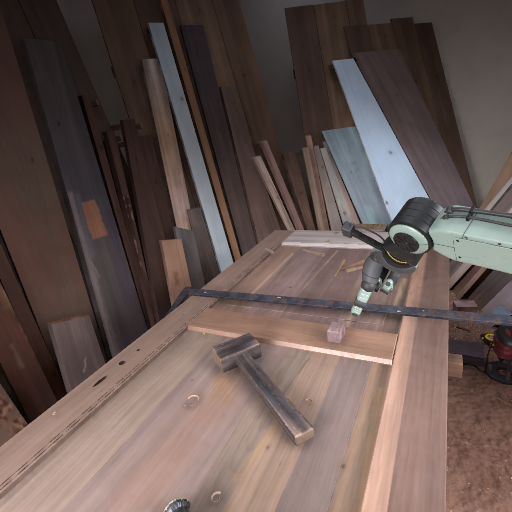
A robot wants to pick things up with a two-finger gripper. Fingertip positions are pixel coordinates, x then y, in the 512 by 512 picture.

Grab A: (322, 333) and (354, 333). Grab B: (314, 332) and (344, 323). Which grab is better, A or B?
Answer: A

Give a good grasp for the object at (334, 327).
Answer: [[324, 333], [350, 338]]

